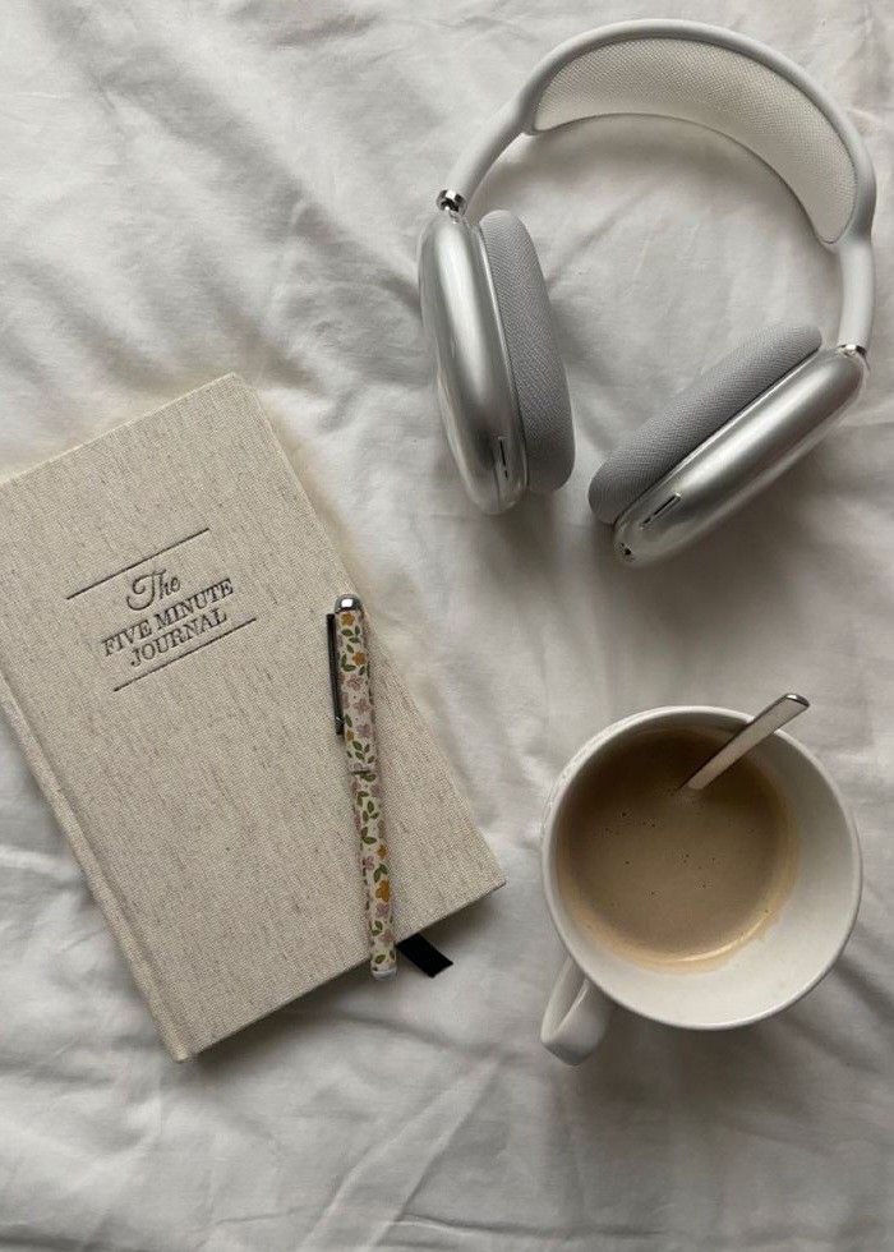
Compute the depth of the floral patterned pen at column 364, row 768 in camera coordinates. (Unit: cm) 58.9 centimetres or so.
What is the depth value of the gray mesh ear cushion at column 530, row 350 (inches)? That's 22.0 inches.
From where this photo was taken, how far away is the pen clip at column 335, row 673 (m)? Somewhere near 0.595 metres.
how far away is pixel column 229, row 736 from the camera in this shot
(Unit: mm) Roughly 591 millimetres from the viewpoint.
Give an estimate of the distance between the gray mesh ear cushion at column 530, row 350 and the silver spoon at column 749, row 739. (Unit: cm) About 13.8 centimetres, straight-line.
